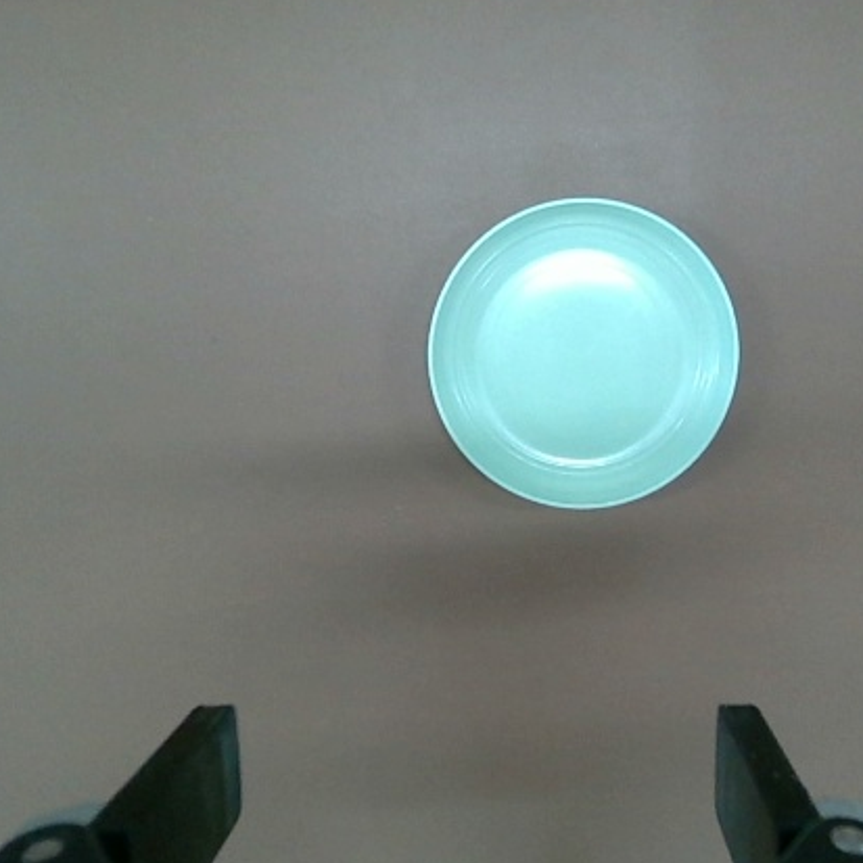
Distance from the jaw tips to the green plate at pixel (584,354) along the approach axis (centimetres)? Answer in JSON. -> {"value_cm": 37.4}
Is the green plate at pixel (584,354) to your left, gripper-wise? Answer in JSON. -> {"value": false}
